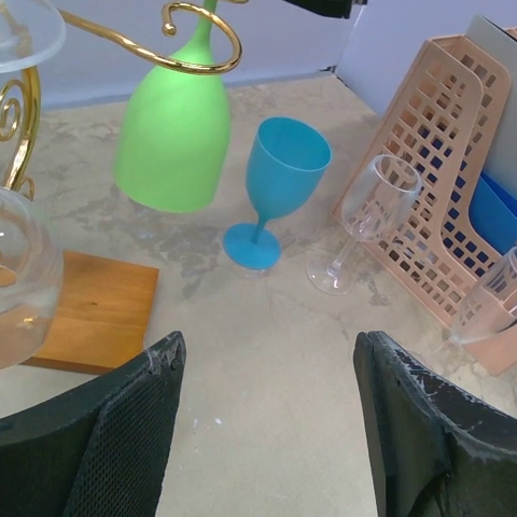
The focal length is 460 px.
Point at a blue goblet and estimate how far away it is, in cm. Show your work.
Position in the image: (290, 151)
Edge pixels: (235, 262), (304, 124)
Size in pixels = √((304 − 235)² + (262 − 124)²) = 154 px
Real size ≈ 18.4 cm
Depth = focal length × real size / size in pixels = 460 × 18.4 / 154 = 55.0 cm
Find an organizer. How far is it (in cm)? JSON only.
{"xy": [439, 124], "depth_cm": 52.2}
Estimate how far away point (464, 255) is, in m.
0.650
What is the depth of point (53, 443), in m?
0.070
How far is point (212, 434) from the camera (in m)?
0.426
